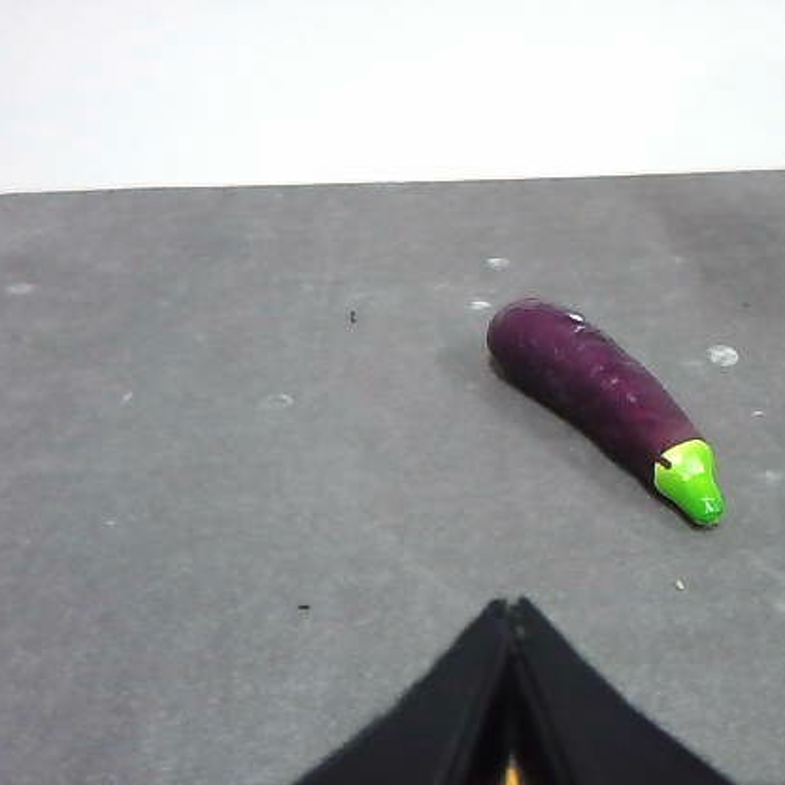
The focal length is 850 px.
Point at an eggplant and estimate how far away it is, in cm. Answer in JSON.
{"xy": [606, 400], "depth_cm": 36.5}
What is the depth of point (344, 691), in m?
0.273
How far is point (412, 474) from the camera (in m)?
0.371
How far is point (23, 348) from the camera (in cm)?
47.4
